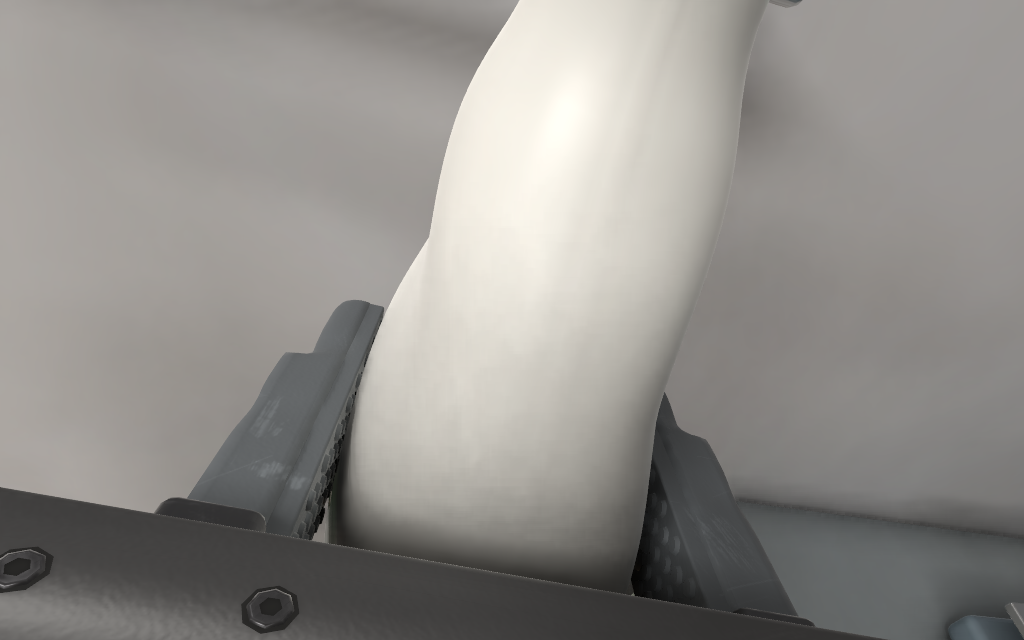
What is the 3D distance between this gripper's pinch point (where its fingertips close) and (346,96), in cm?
23.5

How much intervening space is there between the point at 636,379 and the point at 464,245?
27mm

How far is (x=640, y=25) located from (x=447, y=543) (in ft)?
0.22

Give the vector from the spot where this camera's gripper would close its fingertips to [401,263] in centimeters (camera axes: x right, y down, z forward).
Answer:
(-6.8, -4.8, 25.1)

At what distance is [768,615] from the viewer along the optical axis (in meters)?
0.08

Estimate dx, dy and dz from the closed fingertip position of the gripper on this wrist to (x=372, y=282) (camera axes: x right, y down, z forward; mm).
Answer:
(-89, -37, 261)

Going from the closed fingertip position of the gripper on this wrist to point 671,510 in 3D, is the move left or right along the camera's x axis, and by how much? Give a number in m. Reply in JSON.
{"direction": "right", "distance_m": 0.031}

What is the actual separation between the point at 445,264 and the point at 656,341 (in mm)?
29

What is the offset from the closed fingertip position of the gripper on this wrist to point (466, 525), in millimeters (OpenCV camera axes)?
(-1, 15, -73)

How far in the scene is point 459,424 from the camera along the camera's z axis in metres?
0.08

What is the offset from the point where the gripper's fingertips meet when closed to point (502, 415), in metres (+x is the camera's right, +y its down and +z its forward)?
(0.003, 0.000, -0.076)

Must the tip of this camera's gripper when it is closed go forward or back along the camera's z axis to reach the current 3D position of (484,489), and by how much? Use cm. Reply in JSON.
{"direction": "back", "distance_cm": 7.4}

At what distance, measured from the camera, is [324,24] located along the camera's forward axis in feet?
1.00

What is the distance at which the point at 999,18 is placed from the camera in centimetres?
31.0

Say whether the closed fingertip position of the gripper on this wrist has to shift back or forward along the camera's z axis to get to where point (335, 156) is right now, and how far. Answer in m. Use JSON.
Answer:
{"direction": "forward", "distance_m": 0.200}

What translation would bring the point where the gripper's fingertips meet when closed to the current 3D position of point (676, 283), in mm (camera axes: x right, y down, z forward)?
(25, -16, -76)

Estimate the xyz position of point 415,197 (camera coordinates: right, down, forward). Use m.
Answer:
(-0.058, -0.074, 0.371)

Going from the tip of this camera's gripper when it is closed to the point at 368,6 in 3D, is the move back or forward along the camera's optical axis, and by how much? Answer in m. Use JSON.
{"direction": "forward", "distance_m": 0.148}

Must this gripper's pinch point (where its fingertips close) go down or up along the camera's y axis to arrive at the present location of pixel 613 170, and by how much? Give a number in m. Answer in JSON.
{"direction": "up", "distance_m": 0.028}

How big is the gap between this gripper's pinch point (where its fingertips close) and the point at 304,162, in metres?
0.25
